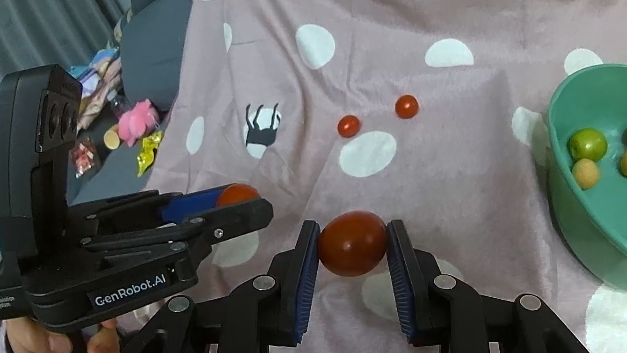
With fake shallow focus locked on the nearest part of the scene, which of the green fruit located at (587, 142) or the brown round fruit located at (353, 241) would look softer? the green fruit
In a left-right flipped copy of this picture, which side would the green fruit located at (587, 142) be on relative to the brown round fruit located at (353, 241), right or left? left
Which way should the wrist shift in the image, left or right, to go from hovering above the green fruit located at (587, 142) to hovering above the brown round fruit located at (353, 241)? left
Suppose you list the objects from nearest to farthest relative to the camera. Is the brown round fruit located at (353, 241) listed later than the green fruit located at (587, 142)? no
